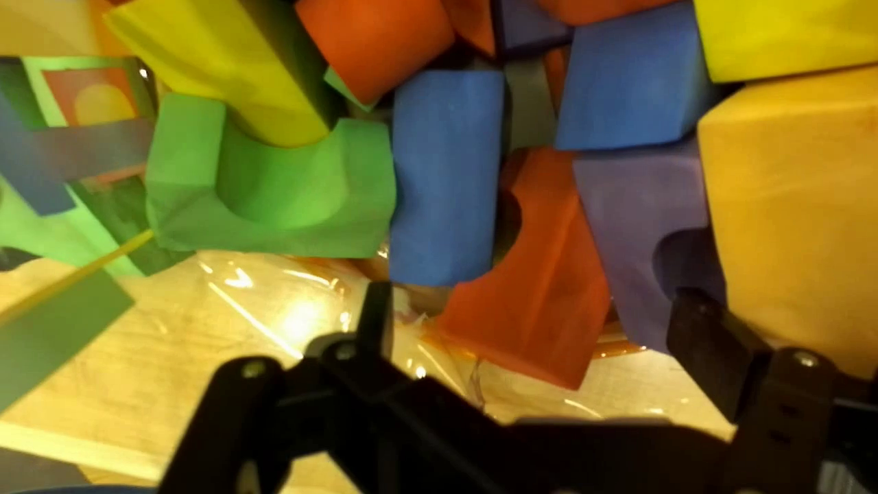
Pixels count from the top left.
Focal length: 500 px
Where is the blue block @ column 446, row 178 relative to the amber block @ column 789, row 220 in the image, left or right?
left

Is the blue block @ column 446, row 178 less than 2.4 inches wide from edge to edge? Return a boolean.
true

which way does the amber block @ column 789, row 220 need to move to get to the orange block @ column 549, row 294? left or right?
left

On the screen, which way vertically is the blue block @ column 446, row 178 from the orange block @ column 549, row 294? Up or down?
up

